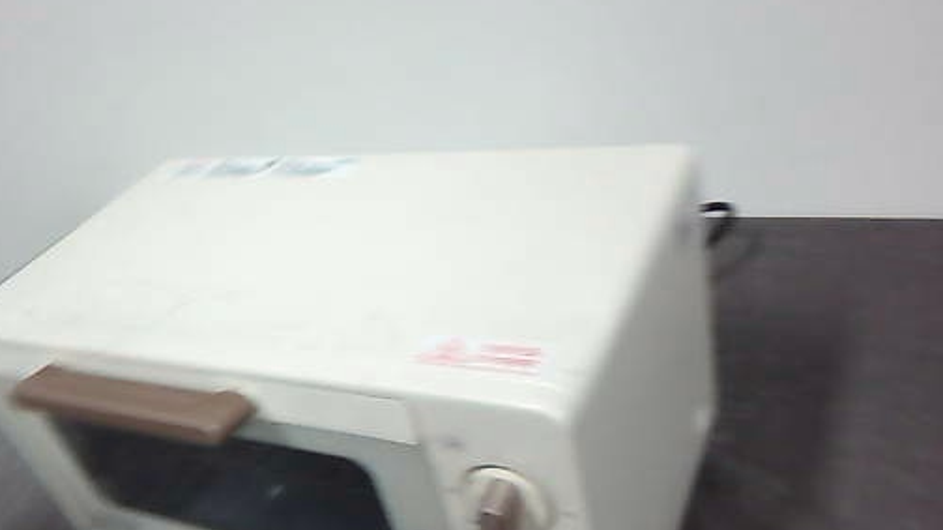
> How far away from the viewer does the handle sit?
It's 36.5 cm away.
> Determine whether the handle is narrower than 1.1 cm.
no
